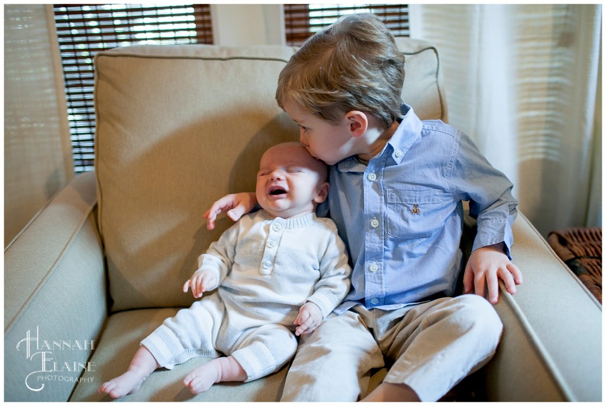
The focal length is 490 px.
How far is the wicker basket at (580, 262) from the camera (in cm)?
128.5
